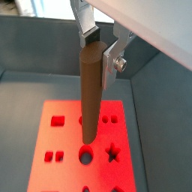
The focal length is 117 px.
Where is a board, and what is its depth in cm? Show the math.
Pixel: (67, 143)
Edge pixels: (36, 146), (128, 146)
Size in pixels = 128 - 36 = 92 px
Real size ~ 22.6 cm
Distance = focal length * real size / size in pixels = 117 * 22.6 / 92 = 28.7 cm
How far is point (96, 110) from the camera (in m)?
0.168
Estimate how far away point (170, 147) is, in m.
0.285
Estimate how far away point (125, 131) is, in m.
0.310
